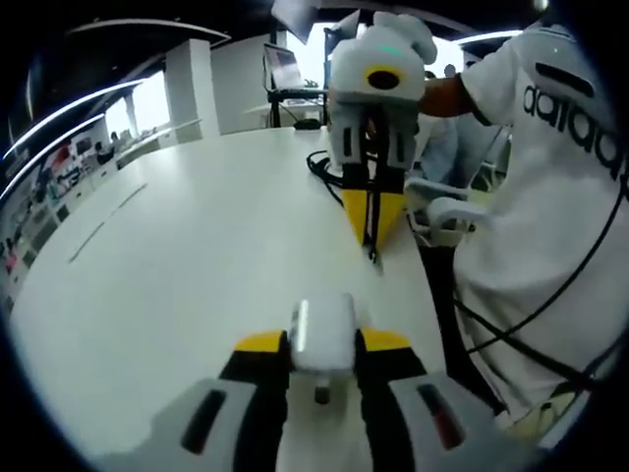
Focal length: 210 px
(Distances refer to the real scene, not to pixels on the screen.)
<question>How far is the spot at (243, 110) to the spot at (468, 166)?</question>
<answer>509.2 cm</answer>
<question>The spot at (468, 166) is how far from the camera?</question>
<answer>68.5 cm</answer>
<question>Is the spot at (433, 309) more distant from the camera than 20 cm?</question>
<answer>no</answer>
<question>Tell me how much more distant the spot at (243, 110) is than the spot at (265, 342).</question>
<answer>408.6 cm</answer>
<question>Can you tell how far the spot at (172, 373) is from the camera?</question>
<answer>9.7 cm</answer>
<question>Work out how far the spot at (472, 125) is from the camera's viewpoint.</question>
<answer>59.1 cm</answer>
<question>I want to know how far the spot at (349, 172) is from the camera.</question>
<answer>17.1 cm</answer>
